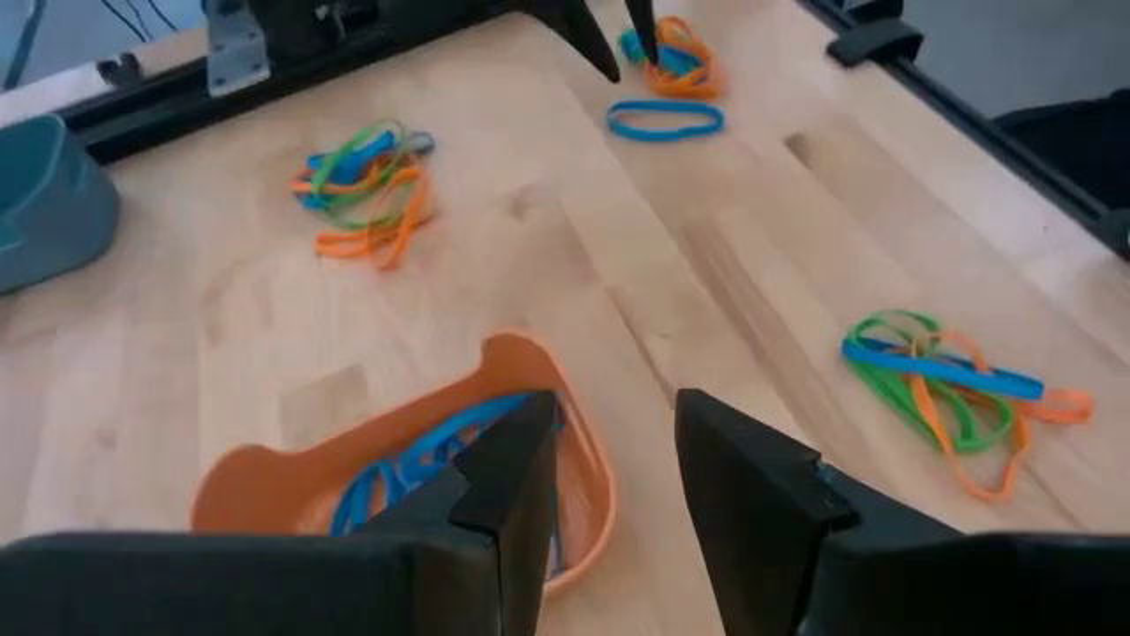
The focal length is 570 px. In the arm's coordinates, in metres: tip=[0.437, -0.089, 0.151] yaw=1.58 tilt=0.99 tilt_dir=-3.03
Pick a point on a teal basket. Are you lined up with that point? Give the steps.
Teal basket: pixel (60, 202)
Spot straight below the gripper: (658, 589)
Offset right in the picture: about -0.357 m
Offset up in the picture: about 0.229 m
Picture right, in the arm's axes = (cos(yaw), sin(yaw)) = (cos(1.58), sin(1.58)) = (-0.009, 1.000)
Picture up, in the arm's axes = (-sin(yaw), cos(yaw)) = (-1.000, -0.009)
Move = offset right * picture right + offset up * picture up = -0.357 * (-0.009, 1.000) + 0.229 * (-1.000, -0.009) = (-0.226, -0.359) m
New position = tip + move = (0.437, -0.089) + (-0.226, -0.359) = (0.211, -0.448) m
Length of the move = sqrt((-0.226)^2 + (-0.359)^2) = 0.424 m
Lined up (within 0.02 m)? 0.424 >= 0.02, so no
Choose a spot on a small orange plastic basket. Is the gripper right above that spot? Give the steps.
Small orange plastic basket: pixel (269, 493)
Spot straight below the gripper: (658, 589)
Offset right in the picture: about -0.163 m
Offset up in the picture: about 0.037 m
Picture right, in the arm's axes = (cos(yaw), sin(yaw)) = (cos(1.58), sin(1.58)) = (-0.009, 1.000)
Picture up, in the arm's axes = (-sin(yaw), cos(yaw)) = (-1.000, -0.009)
Move = offset right * picture right + offset up * picture up = -0.163 * (-0.009, 1.000) + 0.037 * (-1.000, -0.009) = (-0.036, -0.163) m
New position = tip + move = (0.437, -0.089) + (-0.036, -0.163) = (0.401, -0.252) m
Length of the move = sqrt((-0.036)^2 + (-0.163)^2) = 0.167 m
Lined up (within 0.02 m)? 0.167 >= 0.02, so no
